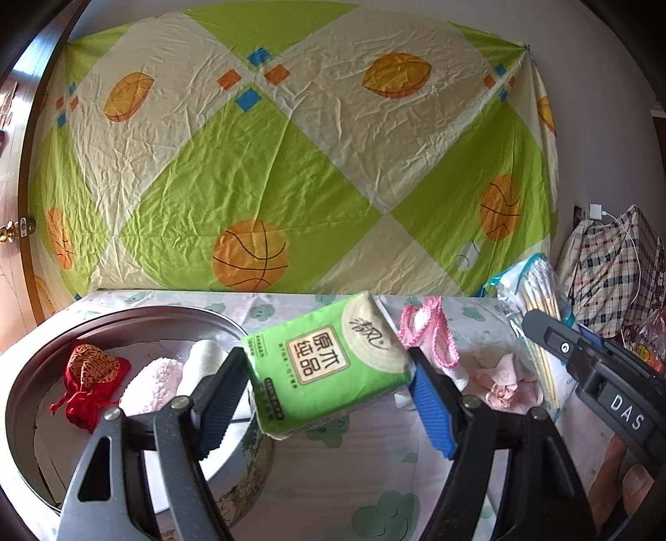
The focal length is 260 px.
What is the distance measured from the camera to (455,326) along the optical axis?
395 mm

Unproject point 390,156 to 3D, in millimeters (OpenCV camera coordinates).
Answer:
(117, -232, 408)

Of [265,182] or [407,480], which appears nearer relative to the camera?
[407,480]

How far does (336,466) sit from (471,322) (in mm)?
361

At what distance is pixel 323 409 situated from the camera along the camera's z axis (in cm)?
8.9

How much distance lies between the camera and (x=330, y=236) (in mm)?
458

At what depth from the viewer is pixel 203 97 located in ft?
1.09

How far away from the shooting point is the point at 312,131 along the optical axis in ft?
1.25

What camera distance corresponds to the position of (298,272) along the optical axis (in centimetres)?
48.5

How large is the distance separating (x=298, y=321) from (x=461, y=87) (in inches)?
22.92

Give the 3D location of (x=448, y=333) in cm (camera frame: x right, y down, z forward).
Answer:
(11.1, 4.4, 20.9)

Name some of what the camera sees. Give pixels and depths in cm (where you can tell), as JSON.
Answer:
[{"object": "pink fluffy cloth", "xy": [152, 385], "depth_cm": 15.6}, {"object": "round metal tin", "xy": [25, 400]}, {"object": "red pouch", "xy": [90, 375]}, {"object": "pink fabric flower", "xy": [504, 379], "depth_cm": 19.3}, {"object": "white roll", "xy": [204, 358], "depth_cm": 18.6}, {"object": "plaid bag", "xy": [612, 271]}]

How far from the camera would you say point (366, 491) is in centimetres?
13.7

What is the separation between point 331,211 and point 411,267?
0.674ft

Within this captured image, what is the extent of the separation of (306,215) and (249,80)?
0.28 meters

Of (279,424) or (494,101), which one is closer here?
(279,424)

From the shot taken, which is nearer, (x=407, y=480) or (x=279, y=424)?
(x=279, y=424)

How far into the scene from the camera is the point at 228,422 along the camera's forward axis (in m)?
0.08
